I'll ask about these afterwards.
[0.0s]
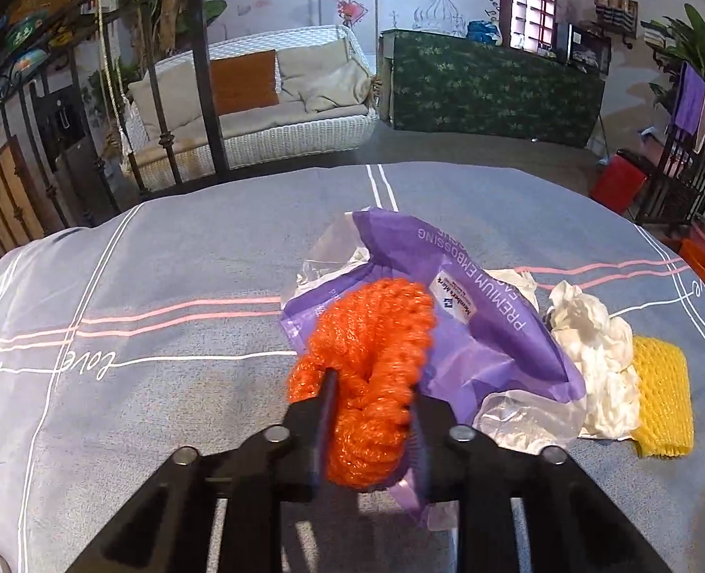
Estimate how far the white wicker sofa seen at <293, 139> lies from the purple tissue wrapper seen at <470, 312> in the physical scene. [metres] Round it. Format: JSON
{"estimate_m": 1.2}

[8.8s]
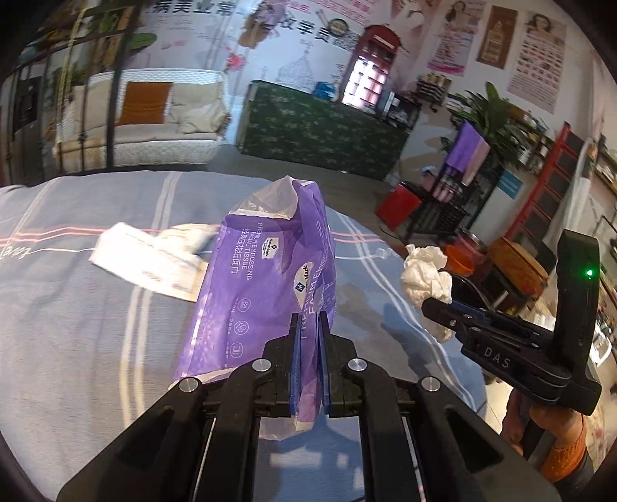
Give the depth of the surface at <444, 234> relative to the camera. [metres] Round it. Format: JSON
{"estimate_m": 1.9}

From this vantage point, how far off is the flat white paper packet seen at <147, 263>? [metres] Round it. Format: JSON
{"estimate_m": 0.2}

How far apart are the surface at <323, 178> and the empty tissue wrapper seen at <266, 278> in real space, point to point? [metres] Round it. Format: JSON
{"estimate_m": 2.2}

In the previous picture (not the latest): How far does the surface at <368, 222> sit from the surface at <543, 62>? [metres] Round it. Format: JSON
{"estimate_m": 2.6}

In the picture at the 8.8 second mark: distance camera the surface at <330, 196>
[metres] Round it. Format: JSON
{"estimate_m": 1.9}

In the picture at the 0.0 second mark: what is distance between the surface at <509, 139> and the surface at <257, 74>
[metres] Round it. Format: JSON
{"estimate_m": 1.8}

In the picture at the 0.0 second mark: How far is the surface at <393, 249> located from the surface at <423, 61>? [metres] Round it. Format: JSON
{"estimate_m": 2.1}

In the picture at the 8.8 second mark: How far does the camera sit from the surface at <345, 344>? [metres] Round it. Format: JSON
{"estimate_m": 0.1}

